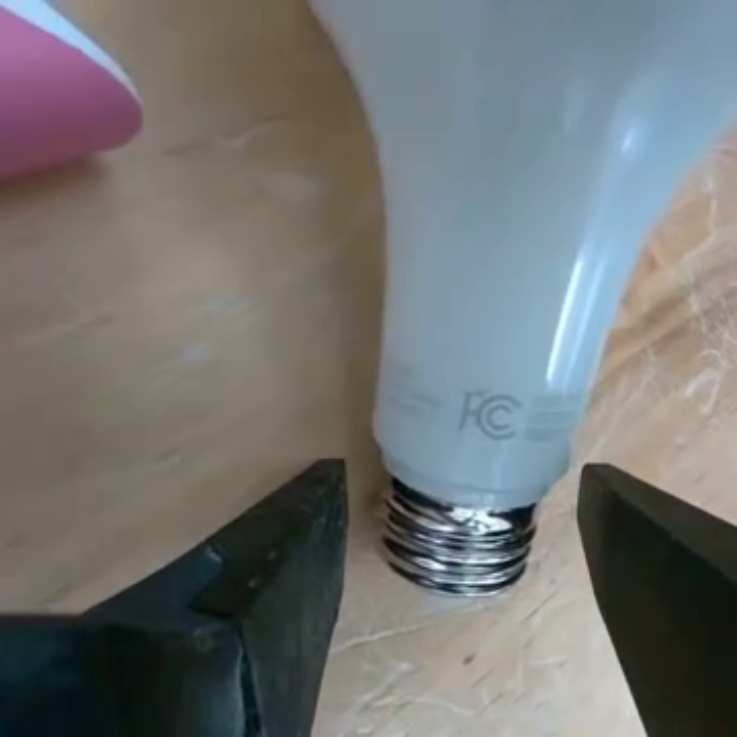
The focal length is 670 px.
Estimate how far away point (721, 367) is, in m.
0.167
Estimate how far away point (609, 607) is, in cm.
9.4
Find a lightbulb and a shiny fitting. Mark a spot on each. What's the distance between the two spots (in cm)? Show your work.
Lightbulb: pixel (547, 103), depth ~ 8.5 cm
Shiny fitting: pixel (455, 545), depth ~ 10.1 cm
Gap in the image plane ~ 6.2 cm
Depth gap = 10.1 - 8.5 = 1.6 cm
Straight-line distance = sqrt(gap in the image plane**2 + depth gap**2) = sqrt(6.2**2 + 1.6**2) = 6.4 cm
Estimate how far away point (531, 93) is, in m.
0.084
